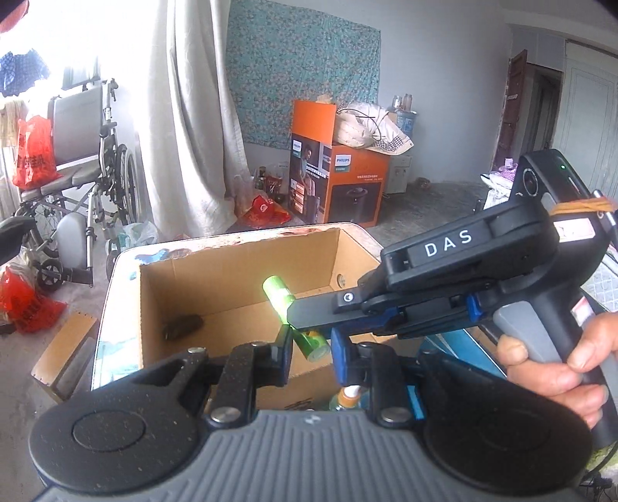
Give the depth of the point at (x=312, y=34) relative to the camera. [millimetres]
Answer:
1583 mm
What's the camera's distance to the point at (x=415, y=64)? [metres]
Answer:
2.005 m
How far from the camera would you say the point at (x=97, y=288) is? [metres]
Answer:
1.088 m
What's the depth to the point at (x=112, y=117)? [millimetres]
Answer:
1213 mm
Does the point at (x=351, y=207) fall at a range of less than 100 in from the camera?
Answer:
Yes
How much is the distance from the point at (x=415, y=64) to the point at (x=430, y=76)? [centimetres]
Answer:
22.3 cm
